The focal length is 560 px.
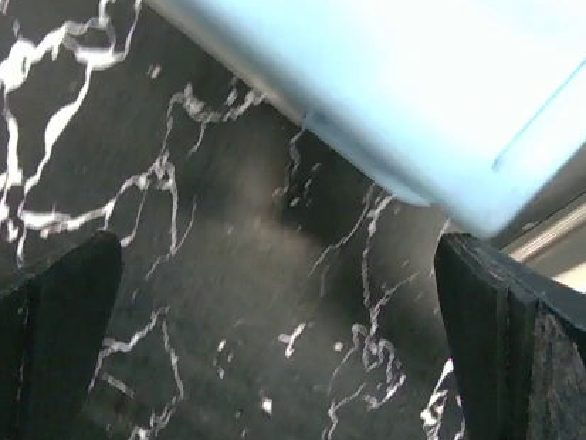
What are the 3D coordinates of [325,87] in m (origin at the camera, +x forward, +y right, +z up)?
(0.130, 0.008, 0.031)

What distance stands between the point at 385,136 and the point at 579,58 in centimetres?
4.7

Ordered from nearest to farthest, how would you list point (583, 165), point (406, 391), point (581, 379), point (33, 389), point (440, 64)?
point (581, 379)
point (33, 389)
point (440, 64)
point (583, 165)
point (406, 391)

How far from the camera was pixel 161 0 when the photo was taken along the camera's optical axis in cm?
21.0

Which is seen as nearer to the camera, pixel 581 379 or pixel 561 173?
pixel 581 379

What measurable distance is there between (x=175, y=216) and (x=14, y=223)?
0.232ft

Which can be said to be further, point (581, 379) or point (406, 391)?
point (406, 391)

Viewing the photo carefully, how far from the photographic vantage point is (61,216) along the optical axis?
239mm

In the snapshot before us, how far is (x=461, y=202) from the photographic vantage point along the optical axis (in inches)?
5.33

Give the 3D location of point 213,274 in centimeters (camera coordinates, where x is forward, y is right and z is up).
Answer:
(23.9, -3.3, -2.3)

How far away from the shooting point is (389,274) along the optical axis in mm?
232

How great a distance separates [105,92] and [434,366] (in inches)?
7.00

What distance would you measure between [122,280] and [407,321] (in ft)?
0.403

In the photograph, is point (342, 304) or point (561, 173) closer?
point (561, 173)

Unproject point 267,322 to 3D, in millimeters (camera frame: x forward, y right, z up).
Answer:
(243, -11, -44)

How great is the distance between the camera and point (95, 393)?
26.1 centimetres

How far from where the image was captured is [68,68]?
0.221 metres

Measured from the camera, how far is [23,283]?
0.102m

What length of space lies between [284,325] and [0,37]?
165 millimetres

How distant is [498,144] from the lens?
13.0 cm

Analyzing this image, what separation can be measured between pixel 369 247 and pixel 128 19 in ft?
0.432

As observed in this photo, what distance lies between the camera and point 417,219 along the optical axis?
0.735 feet

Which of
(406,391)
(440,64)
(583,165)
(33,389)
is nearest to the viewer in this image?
(33,389)
